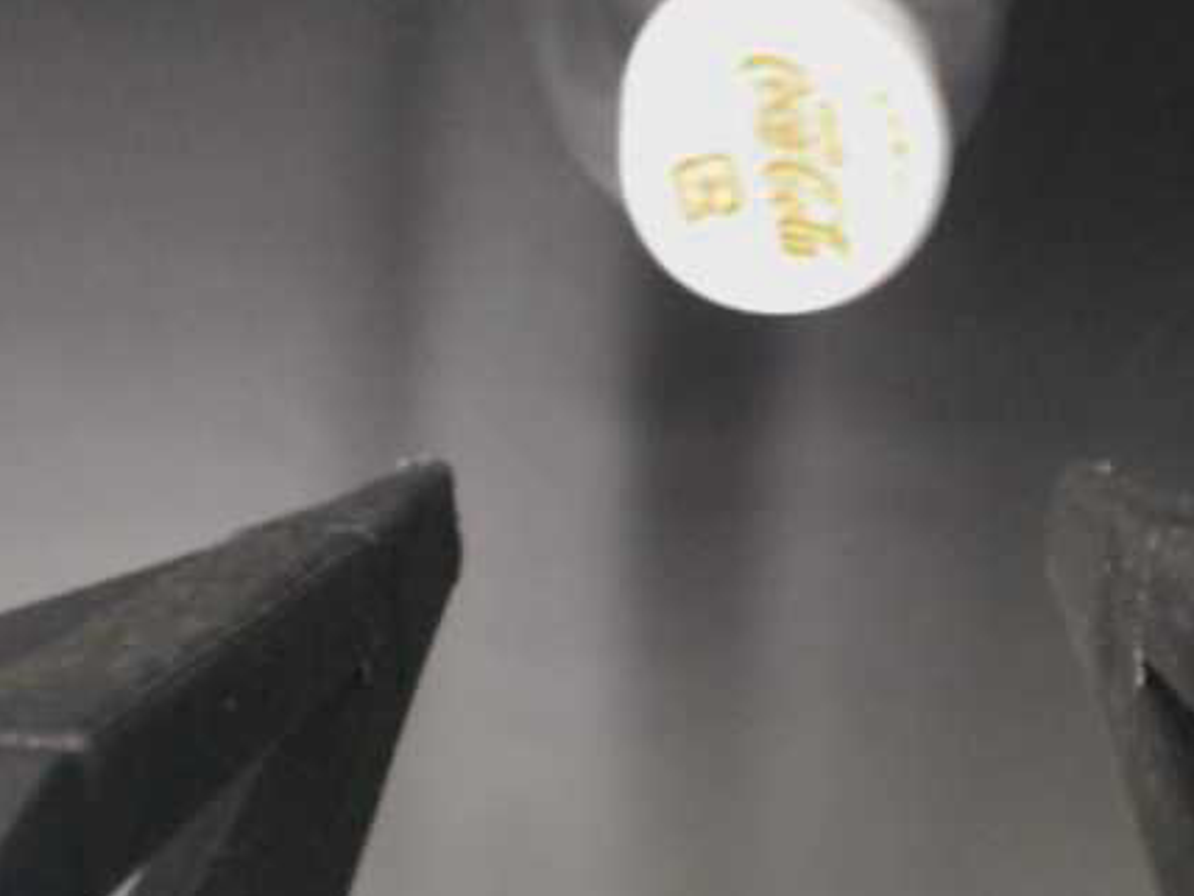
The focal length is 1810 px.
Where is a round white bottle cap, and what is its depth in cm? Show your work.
Location: (788, 127)
Opposite edges: (620, 133), (949, 133)
Apparent size = 949 − 620 = 329 px
Real size ≈ 3.2 cm
Depth = focal length × real size ÷ apparent size = 1810 × 3.2 ÷ 329 = 17.6 cm
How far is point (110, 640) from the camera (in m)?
0.105
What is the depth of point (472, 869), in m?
0.432
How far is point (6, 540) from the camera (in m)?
0.407
